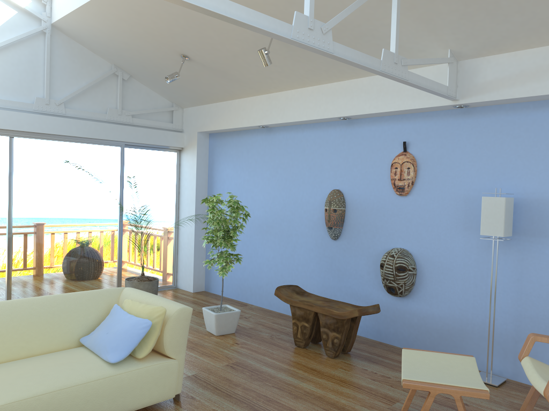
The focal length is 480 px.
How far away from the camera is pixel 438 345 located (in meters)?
4.21

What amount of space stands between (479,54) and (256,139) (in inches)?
113

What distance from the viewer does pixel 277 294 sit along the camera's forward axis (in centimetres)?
454

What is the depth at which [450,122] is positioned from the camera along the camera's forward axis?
4.14 meters

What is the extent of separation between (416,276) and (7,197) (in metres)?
4.36

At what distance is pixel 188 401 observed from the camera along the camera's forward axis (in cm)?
321

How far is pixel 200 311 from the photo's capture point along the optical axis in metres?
5.54

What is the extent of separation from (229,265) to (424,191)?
200 centimetres

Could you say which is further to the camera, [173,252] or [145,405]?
[173,252]

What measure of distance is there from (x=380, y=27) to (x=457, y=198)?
1.58m

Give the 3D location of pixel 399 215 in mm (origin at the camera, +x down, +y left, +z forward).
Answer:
(94, -1179, 4495)

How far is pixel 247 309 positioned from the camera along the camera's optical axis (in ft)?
18.7

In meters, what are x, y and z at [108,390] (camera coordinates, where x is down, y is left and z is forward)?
(1.07, 0.96, 2.75)

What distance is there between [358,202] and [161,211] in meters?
3.01

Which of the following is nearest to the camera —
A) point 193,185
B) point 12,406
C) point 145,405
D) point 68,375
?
point 12,406

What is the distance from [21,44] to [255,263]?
143 inches

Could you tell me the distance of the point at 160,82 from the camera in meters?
6.05

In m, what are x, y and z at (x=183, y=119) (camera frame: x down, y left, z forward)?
(-1.21, 1.29, 6.69)

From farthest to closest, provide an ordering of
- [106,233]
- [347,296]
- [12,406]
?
[106,233] > [347,296] > [12,406]

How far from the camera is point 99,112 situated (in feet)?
19.3

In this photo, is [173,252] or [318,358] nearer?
[318,358]

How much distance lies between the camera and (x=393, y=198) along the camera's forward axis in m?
4.54

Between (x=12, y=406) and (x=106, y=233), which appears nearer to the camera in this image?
(x=12, y=406)
